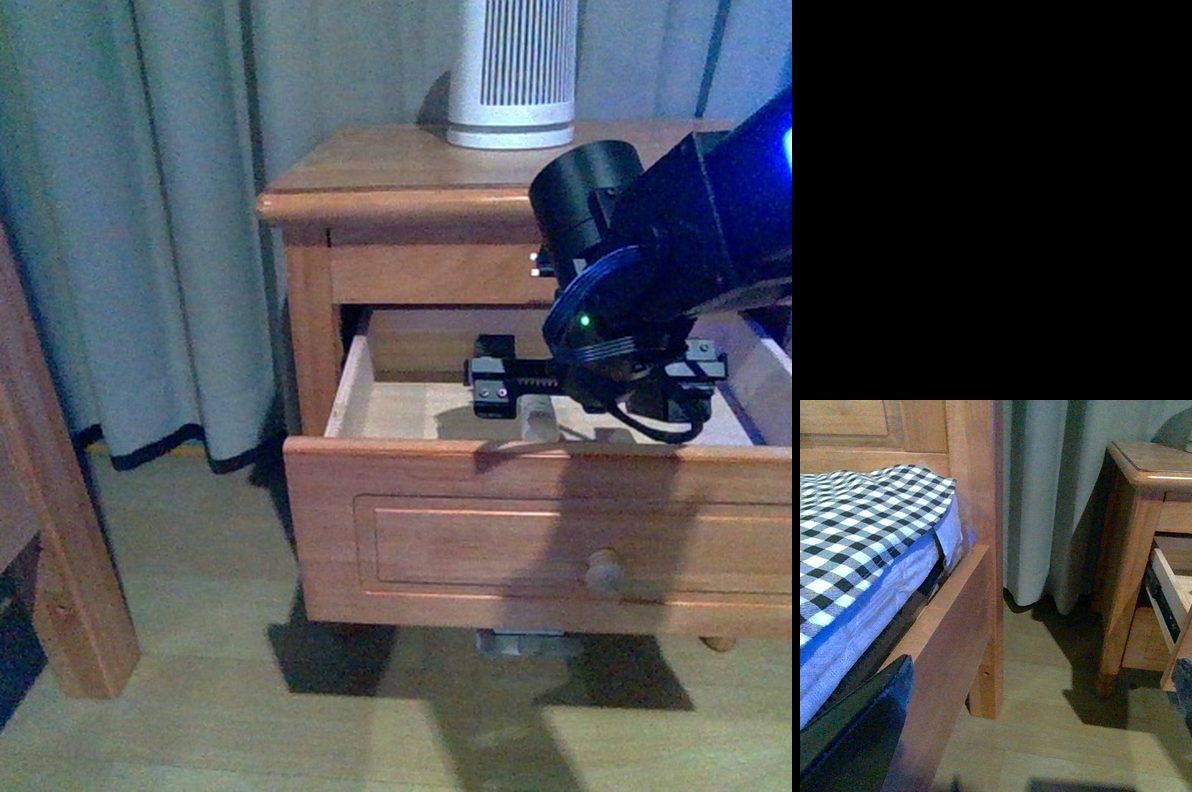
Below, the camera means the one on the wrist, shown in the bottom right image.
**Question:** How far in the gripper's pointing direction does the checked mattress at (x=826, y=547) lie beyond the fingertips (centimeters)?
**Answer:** 14.4cm along the approach axis.

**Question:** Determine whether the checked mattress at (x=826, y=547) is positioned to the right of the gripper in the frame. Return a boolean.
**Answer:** false

